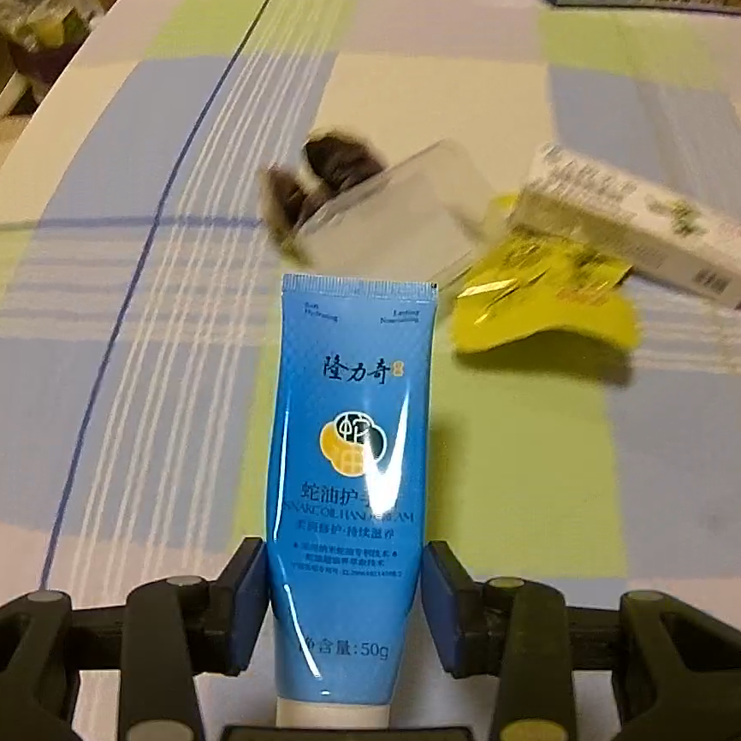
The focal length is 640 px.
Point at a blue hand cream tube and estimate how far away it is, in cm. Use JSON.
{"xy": [346, 453], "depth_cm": 15.9}
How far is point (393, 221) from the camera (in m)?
0.304
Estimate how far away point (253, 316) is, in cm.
28.8
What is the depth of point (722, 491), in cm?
23.3
